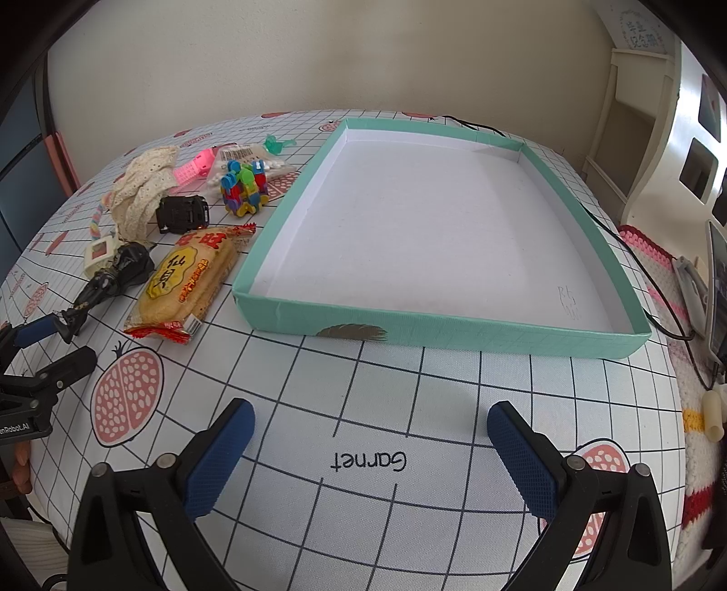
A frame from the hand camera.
1. distance from the teal tray seen at 436,332 to the point at 388,541? Roughly is fine. Don't use digits.
Nine centimetres
2. Give an estimate of the distance between the point at 522,351 and the point at 368,320. Roughly is fine. Don't use digits.
Eight centimetres
3. the depth at the teal tray seen at 436,332? Roughly is fine. Don't use digits.
Twelve centimetres
4. From where this photo was taken, how far away is the point at 368,320? Roughly is fine. Don't use digits.
Twelve centimetres
5. What's the camera's distance to the point at 522,351? Roughly is fine. Don't use digits.
Twelve centimetres
